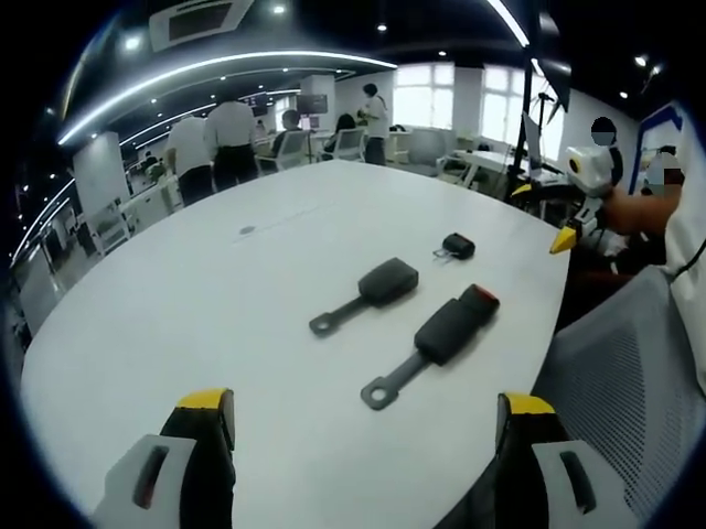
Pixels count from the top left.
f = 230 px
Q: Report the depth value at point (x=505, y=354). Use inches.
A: Approximately 9.1 inches
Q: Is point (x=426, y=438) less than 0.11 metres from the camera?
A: Nope
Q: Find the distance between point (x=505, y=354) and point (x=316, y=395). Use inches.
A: Approximately 8.6 inches
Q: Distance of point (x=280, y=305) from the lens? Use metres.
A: Approximately 0.289 metres
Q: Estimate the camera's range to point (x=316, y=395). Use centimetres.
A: Approximately 19.8 centimetres
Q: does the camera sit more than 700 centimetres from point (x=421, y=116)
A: Nope
